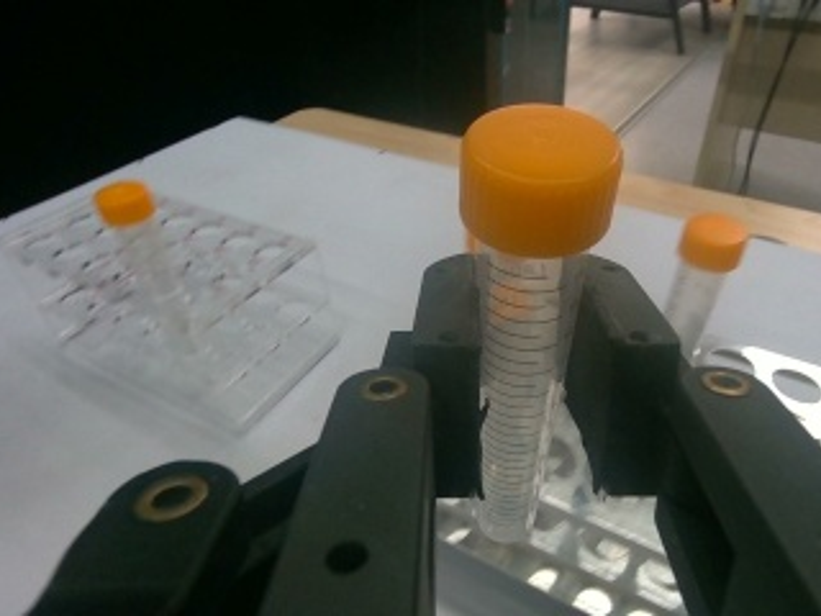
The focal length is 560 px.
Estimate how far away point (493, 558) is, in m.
0.22
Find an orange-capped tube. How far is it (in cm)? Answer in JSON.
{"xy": [540, 157], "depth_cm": 6.2}
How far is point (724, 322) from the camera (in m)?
0.34
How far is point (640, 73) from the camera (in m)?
2.91
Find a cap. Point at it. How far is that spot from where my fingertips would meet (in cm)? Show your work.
Where the fingertips would meet: at (525, 340), depth ≈ 11.2 cm
Cap: at (124, 201), depth ≈ 22.6 cm
Ahead = object depth - fingertip depth = 22.6 - 11.2 = 11.4 cm
Right of the fingertips ≈ -15.5 cm
Down from the fingertips ≈ -5.0 cm
Straight-line distance = √(ahead² + right² + down²) = √(11.4² + (-15.5)² + (-5.0)²) = 19.9 cm
